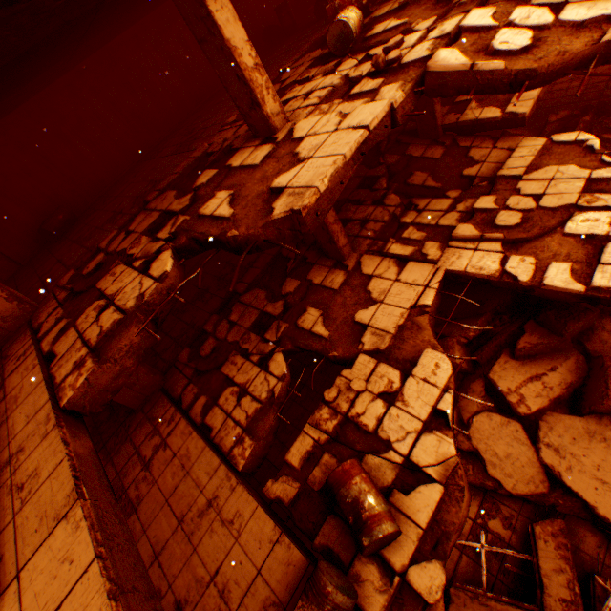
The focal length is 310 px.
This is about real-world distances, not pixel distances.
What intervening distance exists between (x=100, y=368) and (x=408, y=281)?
513 centimetres

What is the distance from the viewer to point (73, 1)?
4.27m

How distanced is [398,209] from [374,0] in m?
5.78

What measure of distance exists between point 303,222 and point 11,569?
3672 millimetres

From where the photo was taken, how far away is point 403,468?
4.21 meters

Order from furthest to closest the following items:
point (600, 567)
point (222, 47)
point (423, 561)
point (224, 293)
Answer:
point (224, 293)
point (600, 567)
point (222, 47)
point (423, 561)

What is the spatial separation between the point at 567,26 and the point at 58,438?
285 inches

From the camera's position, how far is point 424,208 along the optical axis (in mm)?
7273

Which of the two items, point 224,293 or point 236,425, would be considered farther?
point 224,293

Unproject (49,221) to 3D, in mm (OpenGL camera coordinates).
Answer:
(-7080, 2307, -8438)

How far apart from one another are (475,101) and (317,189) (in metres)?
8.45

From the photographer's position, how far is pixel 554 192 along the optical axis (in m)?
5.84

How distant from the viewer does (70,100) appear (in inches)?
350

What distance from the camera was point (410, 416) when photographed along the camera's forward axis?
4488 mm

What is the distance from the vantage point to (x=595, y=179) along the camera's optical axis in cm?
574

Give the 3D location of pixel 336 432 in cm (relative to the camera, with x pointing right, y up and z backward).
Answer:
(50, -207, -496)

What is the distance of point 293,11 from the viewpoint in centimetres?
1303

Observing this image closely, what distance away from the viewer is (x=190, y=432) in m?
6.20

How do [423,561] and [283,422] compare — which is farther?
[283,422]

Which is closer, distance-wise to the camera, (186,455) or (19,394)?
(19,394)

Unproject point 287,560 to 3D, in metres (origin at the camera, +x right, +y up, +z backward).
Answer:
(-0.24, -3.41, -4.07)

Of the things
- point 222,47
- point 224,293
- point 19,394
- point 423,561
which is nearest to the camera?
point 423,561

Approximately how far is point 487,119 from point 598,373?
653cm
